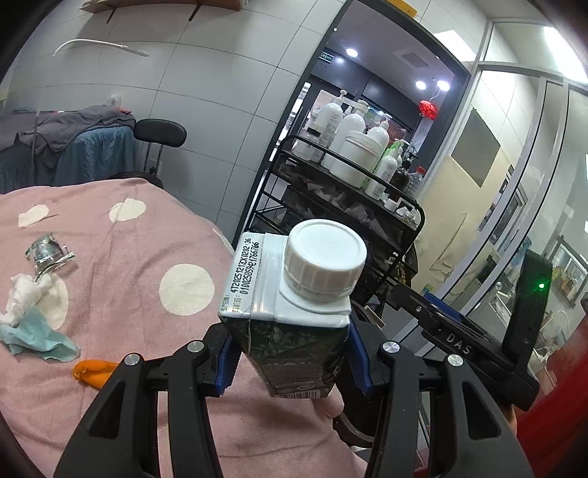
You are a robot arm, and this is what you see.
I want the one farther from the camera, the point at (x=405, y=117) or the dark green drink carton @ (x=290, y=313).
The point at (x=405, y=117)
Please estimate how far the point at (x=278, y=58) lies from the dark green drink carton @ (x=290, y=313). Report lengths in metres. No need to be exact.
About 1.27 metres
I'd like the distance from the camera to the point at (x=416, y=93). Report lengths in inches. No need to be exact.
About 121 inches
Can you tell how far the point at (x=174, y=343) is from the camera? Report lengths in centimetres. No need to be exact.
About 19 centimetres
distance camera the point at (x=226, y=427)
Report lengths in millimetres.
About 131 millimetres
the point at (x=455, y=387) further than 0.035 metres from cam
Yes
